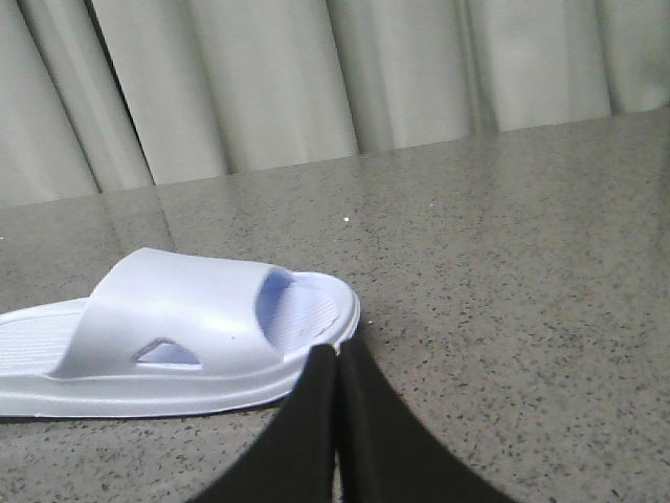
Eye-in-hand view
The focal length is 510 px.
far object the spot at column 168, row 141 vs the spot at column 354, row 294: spot at column 168, row 141
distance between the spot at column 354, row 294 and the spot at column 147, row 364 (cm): 11
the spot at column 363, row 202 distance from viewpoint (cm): 47
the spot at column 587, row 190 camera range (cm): 41
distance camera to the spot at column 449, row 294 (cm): 30
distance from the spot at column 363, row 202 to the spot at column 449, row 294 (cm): 19
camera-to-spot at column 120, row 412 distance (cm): 25
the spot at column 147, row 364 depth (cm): 24
